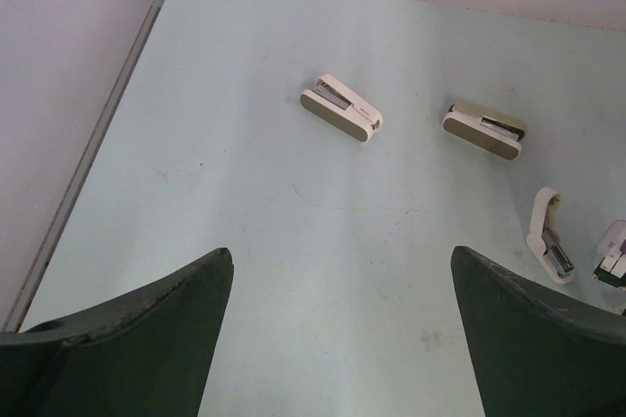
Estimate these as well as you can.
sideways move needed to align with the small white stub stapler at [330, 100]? left by 1.8 cm
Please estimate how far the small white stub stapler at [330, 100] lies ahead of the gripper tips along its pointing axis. 32.5 cm
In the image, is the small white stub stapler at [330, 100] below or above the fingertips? above
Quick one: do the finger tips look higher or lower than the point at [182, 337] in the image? higher
